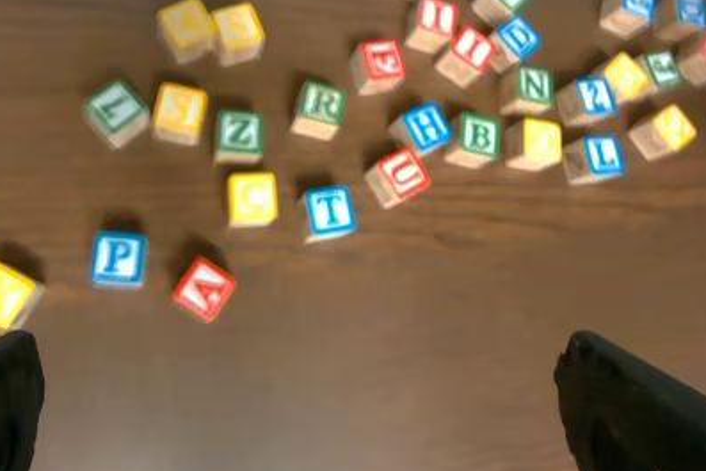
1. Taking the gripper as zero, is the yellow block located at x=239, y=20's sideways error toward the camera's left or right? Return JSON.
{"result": "left"}
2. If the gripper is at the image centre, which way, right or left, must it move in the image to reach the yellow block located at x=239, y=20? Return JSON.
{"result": "left"}
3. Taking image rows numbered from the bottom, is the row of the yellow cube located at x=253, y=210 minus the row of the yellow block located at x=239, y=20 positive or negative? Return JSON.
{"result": "negative"}
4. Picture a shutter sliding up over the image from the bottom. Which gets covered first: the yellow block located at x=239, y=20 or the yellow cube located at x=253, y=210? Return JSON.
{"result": "the yellow cube"}
